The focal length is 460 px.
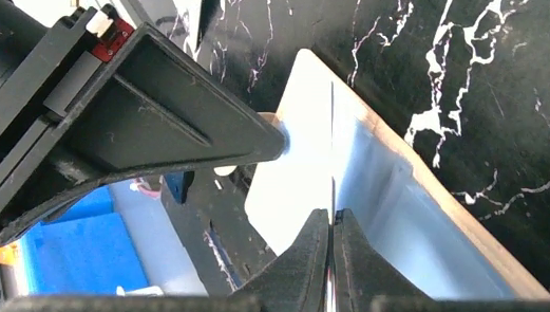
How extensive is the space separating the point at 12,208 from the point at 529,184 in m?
0.18

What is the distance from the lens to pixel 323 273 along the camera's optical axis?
3.63 inches

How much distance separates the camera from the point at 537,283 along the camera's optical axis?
0.423 ft

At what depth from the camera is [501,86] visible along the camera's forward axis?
131 mm

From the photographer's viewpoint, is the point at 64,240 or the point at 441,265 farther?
the point at 64,240

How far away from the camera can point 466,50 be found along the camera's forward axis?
140 mm

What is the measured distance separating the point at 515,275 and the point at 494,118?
1.95 inches

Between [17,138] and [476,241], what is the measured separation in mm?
179

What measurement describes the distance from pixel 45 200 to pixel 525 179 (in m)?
0.18

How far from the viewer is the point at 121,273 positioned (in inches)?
22.33

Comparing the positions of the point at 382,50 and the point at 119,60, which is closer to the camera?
the point at 382,50

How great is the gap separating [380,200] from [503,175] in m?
0.06

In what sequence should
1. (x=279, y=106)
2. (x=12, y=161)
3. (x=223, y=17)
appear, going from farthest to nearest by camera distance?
(x=223, y=17)
(x=279, y=106)
(x=12, y=161)

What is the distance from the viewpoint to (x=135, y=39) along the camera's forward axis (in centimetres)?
19.4

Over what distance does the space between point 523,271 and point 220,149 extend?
138 mm

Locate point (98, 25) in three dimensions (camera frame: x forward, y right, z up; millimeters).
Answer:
(189, -68, 51)

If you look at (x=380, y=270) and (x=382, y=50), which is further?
(x=382, y=50)

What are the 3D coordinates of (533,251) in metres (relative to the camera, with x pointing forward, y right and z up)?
(0.129, 0.079, -0.029)

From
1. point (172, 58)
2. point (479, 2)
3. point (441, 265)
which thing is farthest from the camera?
point (172, 58)

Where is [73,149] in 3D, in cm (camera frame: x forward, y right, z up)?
(19.9, -8.1, 0.3)

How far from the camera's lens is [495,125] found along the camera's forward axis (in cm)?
13.5

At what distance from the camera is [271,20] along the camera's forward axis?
240 millimetres

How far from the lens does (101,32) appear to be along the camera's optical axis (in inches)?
7.45
